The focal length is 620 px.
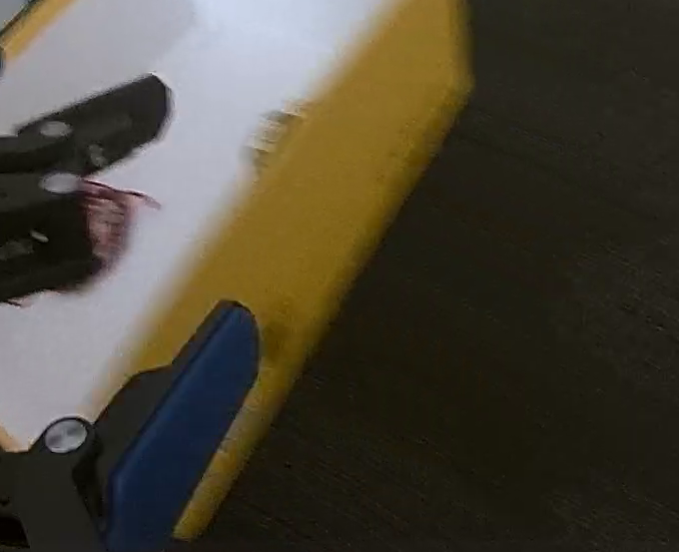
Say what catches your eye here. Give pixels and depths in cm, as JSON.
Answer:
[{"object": "box", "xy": [410, 117], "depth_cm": 31.9}]

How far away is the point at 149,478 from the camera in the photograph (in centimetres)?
8.4

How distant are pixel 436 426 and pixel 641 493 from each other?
0.095 meters

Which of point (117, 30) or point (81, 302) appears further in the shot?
point (117, 30)

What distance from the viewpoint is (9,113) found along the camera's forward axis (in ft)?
1.192

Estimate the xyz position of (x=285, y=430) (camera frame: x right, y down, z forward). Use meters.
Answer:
(-0.028, 0.074, 0.289)

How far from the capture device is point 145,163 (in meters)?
0.399

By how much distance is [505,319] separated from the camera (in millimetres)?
286

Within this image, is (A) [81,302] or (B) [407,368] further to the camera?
(A) [81,302]

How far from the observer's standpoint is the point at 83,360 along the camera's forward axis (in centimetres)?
33.7

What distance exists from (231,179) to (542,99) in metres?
0.197

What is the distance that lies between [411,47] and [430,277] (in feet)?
0.380

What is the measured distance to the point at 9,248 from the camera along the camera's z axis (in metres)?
0.117

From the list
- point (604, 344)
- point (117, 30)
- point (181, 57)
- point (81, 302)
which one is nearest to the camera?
point (604, 344)

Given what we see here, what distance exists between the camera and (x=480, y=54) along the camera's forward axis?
37.6 cm

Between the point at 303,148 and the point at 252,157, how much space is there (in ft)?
0.457

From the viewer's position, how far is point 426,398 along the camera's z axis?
11.00 inches

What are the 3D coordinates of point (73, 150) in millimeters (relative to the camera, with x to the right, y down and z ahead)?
(-66, -26, 139)
